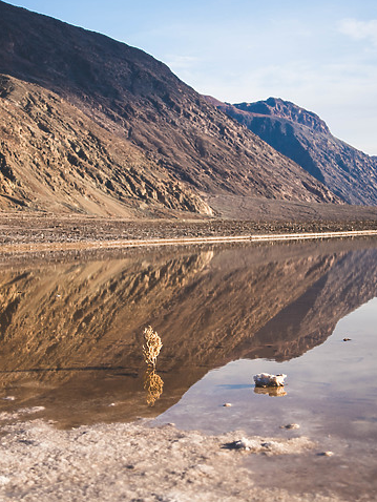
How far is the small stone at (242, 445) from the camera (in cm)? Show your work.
Edge pixels: (224, 444), (257, 447)
Real span ≈ 34.0 cm
Apparent span = √((257 − 224)² + (447 − 444)²) = 33 px
Focal length ≈ 600 px
Distance from the camera = focal length × real span / apparent span = 600 × 34.0 / 33 = 618.2 cm
